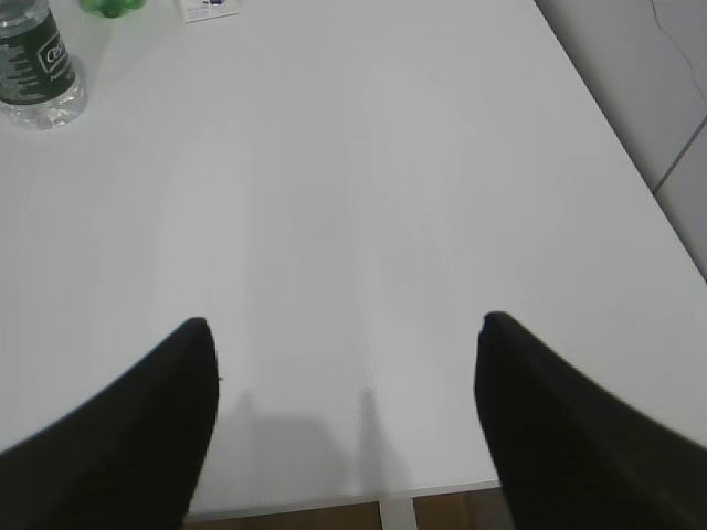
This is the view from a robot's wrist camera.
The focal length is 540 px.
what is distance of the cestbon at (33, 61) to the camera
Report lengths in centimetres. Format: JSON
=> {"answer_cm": 34.6}
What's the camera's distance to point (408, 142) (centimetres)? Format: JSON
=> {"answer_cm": 40.2}
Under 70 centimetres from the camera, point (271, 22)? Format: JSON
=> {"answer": true}
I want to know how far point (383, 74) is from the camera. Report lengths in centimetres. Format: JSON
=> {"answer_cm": 45.3}
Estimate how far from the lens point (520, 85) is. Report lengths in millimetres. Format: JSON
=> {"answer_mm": 452}
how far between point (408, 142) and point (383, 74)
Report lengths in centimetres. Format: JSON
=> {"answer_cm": 8.5}
